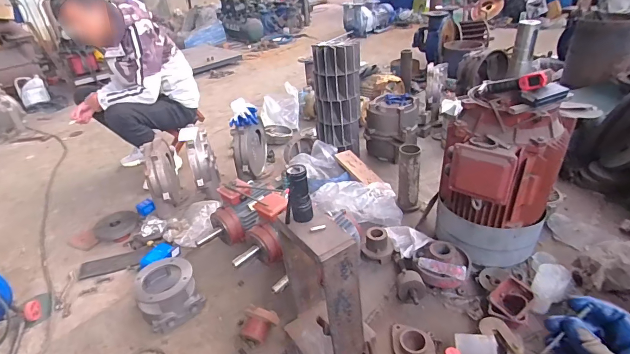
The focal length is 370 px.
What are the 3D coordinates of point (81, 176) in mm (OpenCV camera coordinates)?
(-1332, -5, 2100)

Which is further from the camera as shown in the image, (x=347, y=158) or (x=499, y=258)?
(x=347, y=158)

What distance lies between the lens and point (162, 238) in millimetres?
1547

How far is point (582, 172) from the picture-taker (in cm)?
169.7

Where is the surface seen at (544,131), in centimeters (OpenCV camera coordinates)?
(64.6, -12.8, 103.8)

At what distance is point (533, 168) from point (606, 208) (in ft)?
2.692

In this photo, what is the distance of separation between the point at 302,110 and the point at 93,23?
1268 millimetres

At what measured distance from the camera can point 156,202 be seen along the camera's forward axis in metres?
1.618

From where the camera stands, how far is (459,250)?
4.082 ft

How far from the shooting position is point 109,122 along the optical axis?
1707 millimetres

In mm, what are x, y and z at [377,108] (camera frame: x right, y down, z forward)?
(315, -348, 1867)

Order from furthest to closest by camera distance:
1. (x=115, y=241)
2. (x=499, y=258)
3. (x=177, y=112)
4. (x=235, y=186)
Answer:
(x=177, y=112) > (x=115, y=241) > (x=235, y=186) > (x=499, y=258)

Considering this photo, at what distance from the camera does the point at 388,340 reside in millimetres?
1078

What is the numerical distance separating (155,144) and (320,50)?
849 millimetres

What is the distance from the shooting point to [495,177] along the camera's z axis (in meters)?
1.003

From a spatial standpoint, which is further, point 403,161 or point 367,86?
point 367,86

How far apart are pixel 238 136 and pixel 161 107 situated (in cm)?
44.1

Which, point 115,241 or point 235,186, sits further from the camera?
point 115,241

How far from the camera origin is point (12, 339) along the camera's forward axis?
1.189 m

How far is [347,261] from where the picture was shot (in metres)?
0.850

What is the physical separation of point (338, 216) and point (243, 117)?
0.690 meters

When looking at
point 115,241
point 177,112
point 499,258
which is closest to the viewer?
point 499,258

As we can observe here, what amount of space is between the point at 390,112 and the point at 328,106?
310mm
